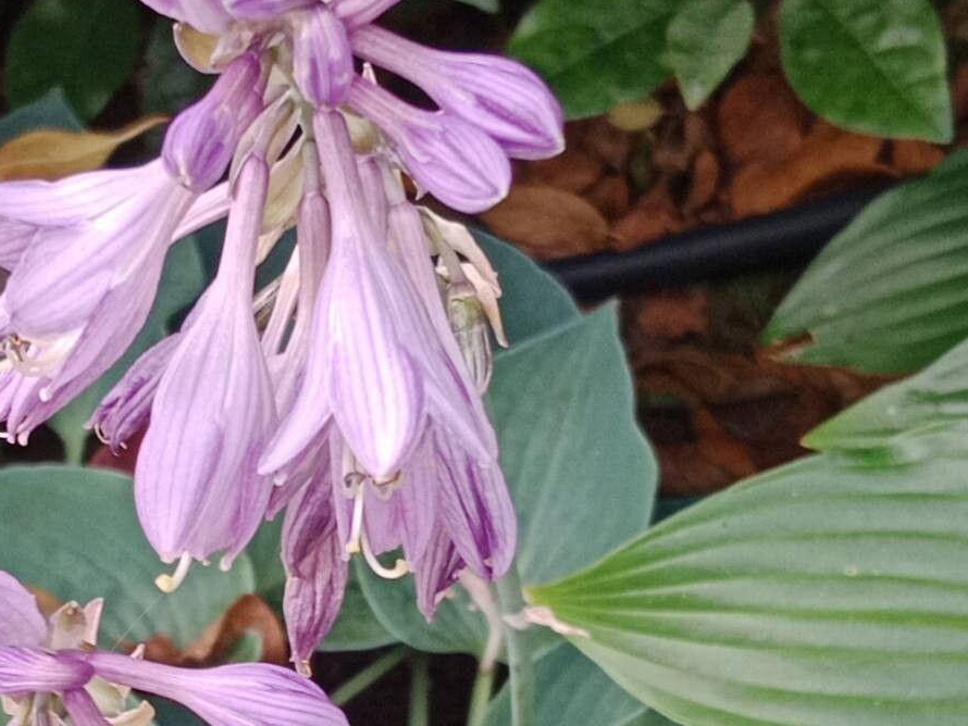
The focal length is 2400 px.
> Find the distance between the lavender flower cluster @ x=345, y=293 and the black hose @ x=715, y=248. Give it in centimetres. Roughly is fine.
43
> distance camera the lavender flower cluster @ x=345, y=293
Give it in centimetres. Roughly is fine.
42
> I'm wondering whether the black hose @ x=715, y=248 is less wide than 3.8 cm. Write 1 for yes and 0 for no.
1
